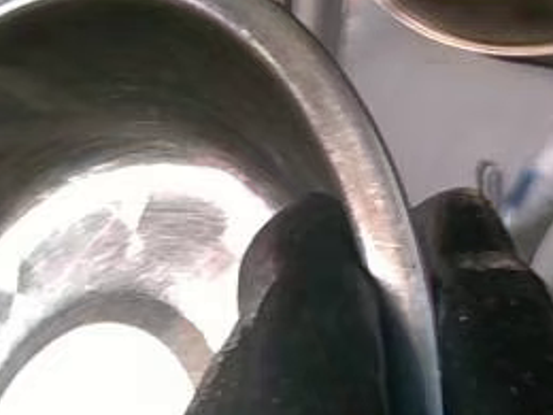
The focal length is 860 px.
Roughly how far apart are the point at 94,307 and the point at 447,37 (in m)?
0.371

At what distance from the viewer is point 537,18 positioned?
0.439 m

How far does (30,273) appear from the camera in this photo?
170mm

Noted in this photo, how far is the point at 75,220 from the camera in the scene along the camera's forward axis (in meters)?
0.167

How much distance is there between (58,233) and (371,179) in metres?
0.100

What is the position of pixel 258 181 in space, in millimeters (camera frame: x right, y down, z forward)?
(-3, -4, 142)

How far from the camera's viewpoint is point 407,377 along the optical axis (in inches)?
2.78

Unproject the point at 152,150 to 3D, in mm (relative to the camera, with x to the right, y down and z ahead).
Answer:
(-23, -11, 159)

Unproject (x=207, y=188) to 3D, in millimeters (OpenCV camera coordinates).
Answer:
(-12, -3, 151)

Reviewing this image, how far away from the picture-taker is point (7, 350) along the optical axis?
0.170 metres

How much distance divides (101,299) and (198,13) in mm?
67

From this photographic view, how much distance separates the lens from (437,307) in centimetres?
7.6

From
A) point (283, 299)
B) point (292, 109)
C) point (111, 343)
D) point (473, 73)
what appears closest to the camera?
point (283, 299)

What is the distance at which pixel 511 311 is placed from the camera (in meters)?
0.071

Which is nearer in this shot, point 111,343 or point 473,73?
point 111,343

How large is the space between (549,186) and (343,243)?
0.370m

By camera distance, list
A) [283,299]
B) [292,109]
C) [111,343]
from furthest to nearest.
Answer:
[111,343] → [292,109] → [283,299]

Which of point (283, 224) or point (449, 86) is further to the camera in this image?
point (449, 86)

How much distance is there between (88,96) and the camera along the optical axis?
156 millimetres

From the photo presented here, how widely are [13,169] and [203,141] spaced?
0.140 feet

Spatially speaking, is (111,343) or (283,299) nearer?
(283,299)

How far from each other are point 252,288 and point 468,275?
2.0 cm

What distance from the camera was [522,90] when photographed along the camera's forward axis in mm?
502
